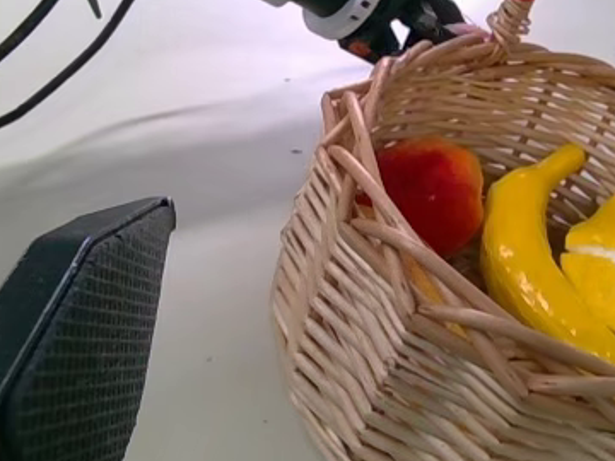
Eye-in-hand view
[request] I'm trying to tell which is farther from the camera, the surface at (598, 386) or the red fruit @ (429, 192).
[reply] the red fruit @ (429, 192)
[request] Could you work out the distance between the red fruit @ (429, 192) and the surface at (533, 303)?
[reply] 6.0 cm
[request] From the surface at (318, 173), how far is the surface at (506, 233)?
[reply] 11.0 cm
